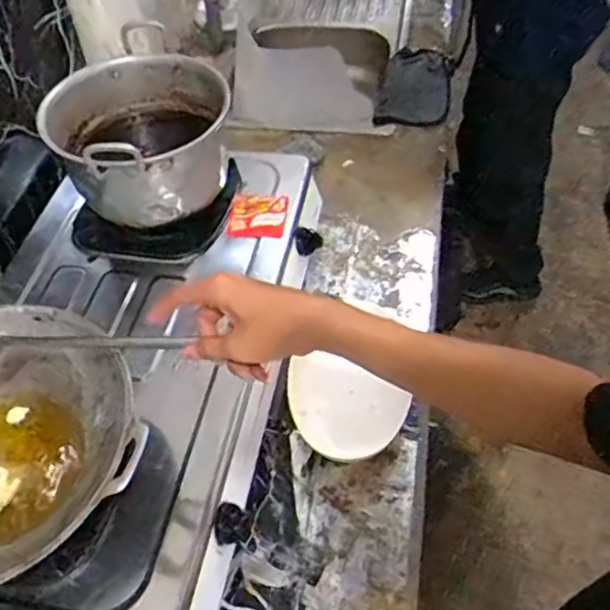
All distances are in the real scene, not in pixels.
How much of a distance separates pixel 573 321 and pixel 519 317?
0.140 metres

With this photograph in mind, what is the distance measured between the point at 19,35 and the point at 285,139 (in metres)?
0.443

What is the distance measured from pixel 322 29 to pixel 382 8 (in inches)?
5.76

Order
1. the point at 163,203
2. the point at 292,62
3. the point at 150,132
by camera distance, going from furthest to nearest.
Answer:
1. the point at 292,62
2. the point at 150,132
3. the point at 163,203

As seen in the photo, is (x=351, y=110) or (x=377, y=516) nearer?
(x=377, y=516)

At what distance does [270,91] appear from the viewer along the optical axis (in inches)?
47.46

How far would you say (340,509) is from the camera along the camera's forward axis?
0.736 meters

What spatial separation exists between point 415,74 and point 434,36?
351 millimetres

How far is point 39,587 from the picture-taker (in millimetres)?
585

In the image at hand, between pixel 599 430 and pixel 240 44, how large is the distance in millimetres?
950

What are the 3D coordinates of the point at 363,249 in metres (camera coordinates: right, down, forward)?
(0.090, -0.084, 0.960)

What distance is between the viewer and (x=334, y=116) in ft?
4.015

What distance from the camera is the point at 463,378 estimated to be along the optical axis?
0.472 metres

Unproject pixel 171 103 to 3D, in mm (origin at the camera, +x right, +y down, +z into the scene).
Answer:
(-188, -283, 884)

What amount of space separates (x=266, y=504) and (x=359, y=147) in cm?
63.5

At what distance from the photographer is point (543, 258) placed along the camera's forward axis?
1.744 m

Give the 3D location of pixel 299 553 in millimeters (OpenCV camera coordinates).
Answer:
(-6, 279, 705)

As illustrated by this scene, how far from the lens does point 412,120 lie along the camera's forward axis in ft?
3.725

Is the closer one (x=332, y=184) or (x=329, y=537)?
(x=329, y=537)

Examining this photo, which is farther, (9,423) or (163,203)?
(163,203)

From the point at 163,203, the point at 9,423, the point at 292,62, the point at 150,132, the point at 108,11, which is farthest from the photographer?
the point at 292,62

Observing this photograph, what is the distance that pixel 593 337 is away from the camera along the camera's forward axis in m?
1.662

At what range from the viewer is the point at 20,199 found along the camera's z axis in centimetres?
90.3
